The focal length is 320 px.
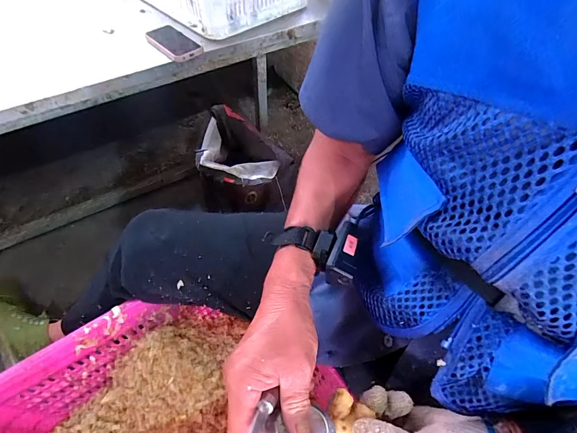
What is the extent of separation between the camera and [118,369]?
0.59m

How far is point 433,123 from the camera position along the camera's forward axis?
0.898 feet

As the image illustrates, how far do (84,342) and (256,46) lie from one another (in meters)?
0.76

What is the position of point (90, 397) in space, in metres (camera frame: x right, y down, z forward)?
(-0.407, 0.372, 0.609)

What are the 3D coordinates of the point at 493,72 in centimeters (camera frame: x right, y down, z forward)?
(12.5, -8.7, 21.1)

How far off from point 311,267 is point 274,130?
2.953 ft

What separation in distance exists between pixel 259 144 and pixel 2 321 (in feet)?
2.46

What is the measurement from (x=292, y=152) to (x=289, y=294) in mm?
847

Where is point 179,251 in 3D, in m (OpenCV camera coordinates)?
(-0.169, 0.054, 0.479)

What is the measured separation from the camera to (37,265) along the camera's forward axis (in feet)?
2.67

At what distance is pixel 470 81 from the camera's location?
9.06 inches

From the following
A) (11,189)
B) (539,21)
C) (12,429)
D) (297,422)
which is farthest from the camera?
(11,189)

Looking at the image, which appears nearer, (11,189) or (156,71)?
(156,71)

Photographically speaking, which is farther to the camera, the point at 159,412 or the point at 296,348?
the point at 159,412

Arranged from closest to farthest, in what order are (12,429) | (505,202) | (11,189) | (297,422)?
(505,202) < (297,422) < (12,429) < (11,189)

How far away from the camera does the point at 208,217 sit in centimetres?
53.5

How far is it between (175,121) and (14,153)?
0.52m

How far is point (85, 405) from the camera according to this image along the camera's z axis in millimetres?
611

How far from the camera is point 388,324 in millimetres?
341

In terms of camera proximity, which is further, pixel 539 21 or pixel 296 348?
pixel 296 348

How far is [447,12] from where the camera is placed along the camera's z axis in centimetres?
22.9

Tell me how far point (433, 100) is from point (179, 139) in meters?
0.99

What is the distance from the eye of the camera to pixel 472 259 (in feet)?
0.74
